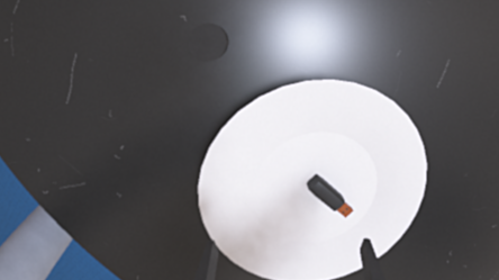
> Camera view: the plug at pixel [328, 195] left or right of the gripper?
Right.
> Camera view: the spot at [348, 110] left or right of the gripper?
Right.
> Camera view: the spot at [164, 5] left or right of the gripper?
Left.
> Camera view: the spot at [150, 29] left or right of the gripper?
Left.
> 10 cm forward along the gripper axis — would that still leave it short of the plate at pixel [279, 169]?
No.
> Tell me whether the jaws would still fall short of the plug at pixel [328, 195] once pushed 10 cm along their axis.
No.
